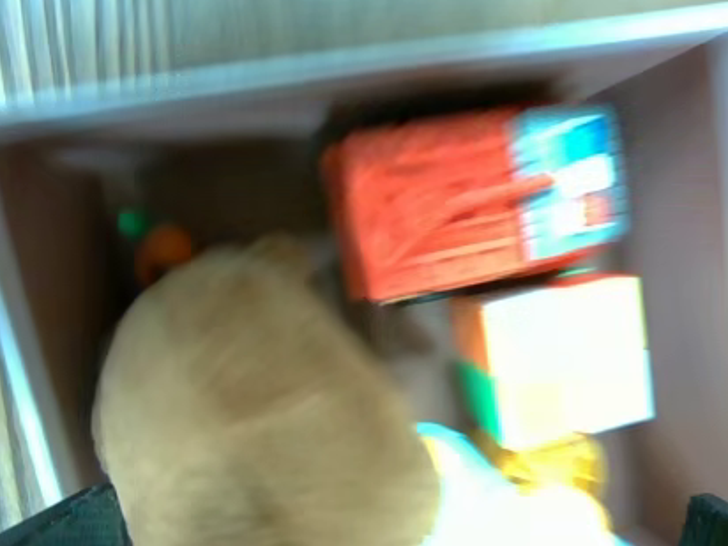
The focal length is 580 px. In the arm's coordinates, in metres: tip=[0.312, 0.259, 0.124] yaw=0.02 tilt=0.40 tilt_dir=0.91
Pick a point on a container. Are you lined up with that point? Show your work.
Container: at (709, 218)
Spot straight below the gripper: (363, 424)
Offset right in the image ≈ 0.110 m
Offset up in the image ≈ 0.051 m
Image right, in the arm's axes = (cos(yaw), sin(yaw)) = (cos(0.02), sin(0.02)) = (1.000, 0.020)
Image up, in the arm's axes = (-sin(yaw), cos(yaw)) = (-0.020, 1.000)
Move = offset right × image right + offset up × image up = 0.110 × (1.000, 0.020) + 0.051 × (-0.020, 1.000) = (0.109, 0.053) m
Goal = tip + move = (0.312, 0.259) + (0.109, 0.053) = (0.421, 0.312) m
Distance to move = √(0.109² + 0.053²) = 0.121 m
Lined up (within 0.02 m)? 0.121 ≥ 0.02, so no
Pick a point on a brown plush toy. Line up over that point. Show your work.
Brown plush toy: at (265, 458)
Spot straight below the gripper: (363, 424)
Offset right in the image ≈ -0.023 m
Offset up in the image ≈ -0.005 m
Image right, in the arm's axes = (cos(yaw), sin(yaw)) = (cos(0.02), sin(0.02)) = (1.000, 0.020)
Image up, in the arm's axes = (-sin(yaw), cos(yaw)) = (-0.020, 1.000)
Move = offset right × image right + offset up × image up = -0.023 × (1.000, 0.020) + (-0.005) × (-0.020, 1.000) = (-0.023, -0.005) m
Goal = tip + move = (0.312, 0.259) + (-0.023, -0.005) = (0.289, 0.254) m
Distance to move = √((-0.023)² + (-0.005)²) = 0.024 m
Lined up before moving (within 0.02 m)? 0.024 ≥ 0.02, so no
